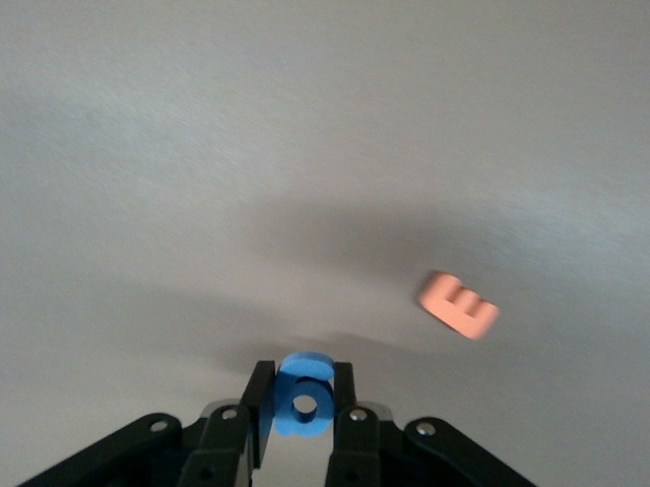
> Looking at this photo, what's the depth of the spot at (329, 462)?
It's 3.6in away.
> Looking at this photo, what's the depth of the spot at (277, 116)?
It's 7.0in away.
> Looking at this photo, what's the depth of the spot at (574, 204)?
It's 7.3in away.
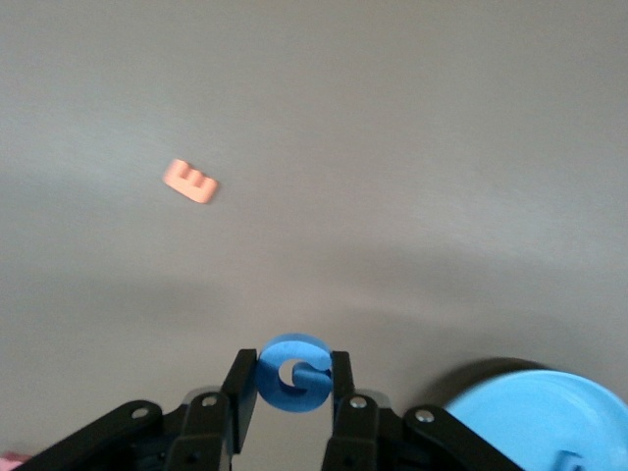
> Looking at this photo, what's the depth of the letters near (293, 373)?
It's 5.8in away.
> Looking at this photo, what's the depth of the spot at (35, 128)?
It's 10.6in away.
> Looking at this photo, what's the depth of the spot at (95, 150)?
It's 10.7in away.
